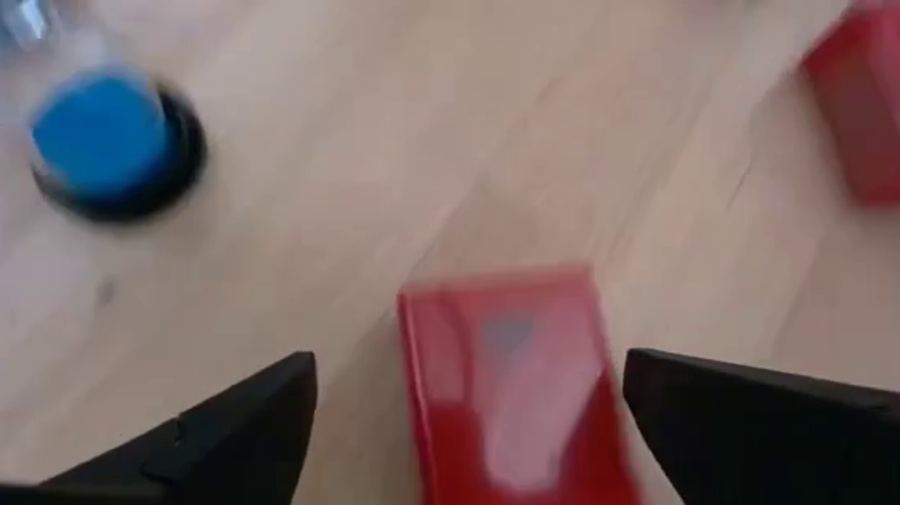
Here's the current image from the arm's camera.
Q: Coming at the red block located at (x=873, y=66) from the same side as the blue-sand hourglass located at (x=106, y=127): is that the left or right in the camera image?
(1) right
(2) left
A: (2) left
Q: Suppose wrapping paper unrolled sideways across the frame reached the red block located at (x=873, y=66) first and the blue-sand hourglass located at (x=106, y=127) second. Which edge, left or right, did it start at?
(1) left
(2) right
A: (2) right
